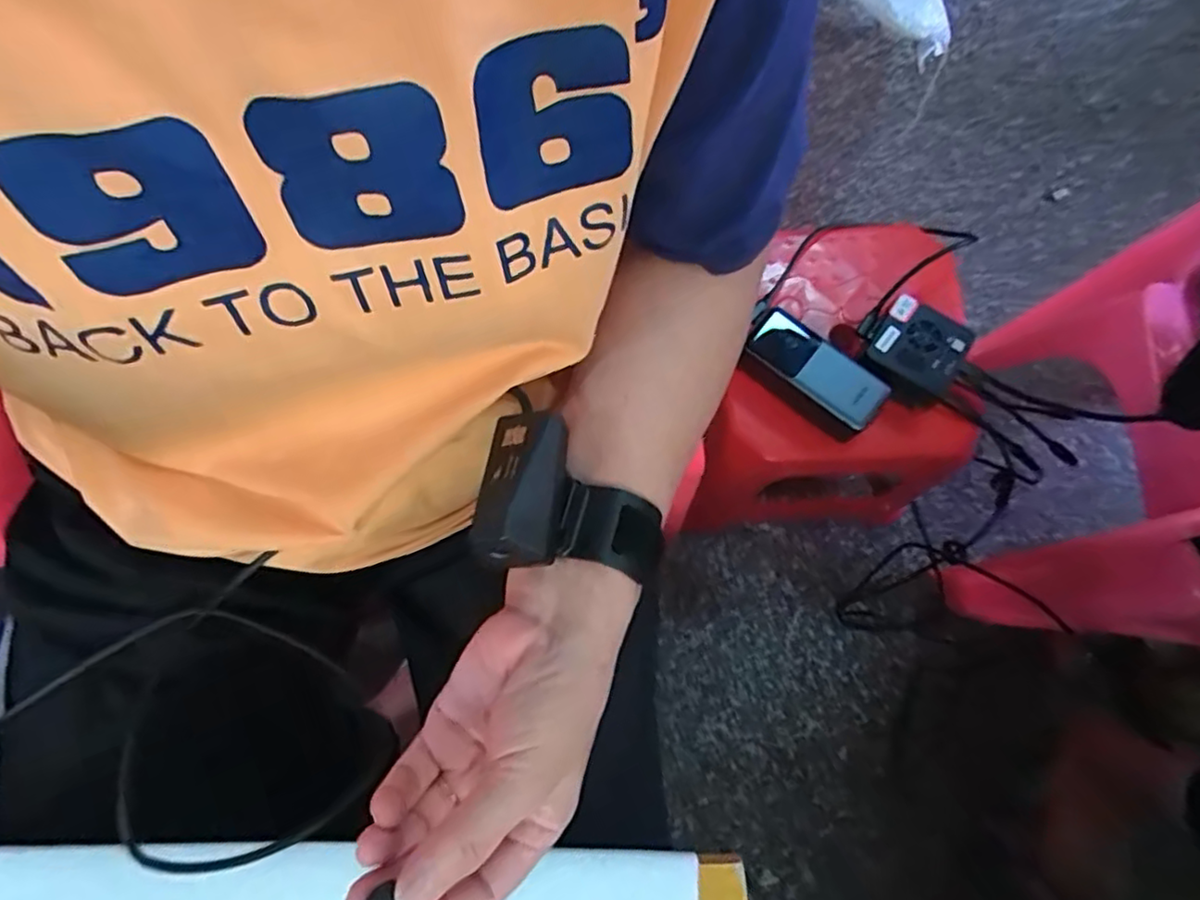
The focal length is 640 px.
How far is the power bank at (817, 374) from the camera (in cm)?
63.6
